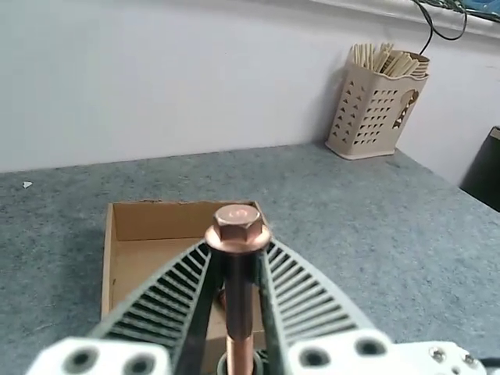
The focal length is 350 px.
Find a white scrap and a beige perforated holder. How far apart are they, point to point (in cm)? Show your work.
White scrap: at (27, 184), depth ≈ 41.2 cm
Beige perforated holder: at (373, 109), depth ≈ 63.4 cm
Offset in the image plane ≈ 50.0 cm
Depth offset = 63.4 − 41.2 = 22.2 cm
Total distance = √(offset in the image plane² + depth offset²) = √(50.0² + 22.2²) = 54.7 cm
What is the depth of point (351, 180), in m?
0.59
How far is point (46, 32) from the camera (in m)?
0.37
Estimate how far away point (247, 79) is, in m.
0.53
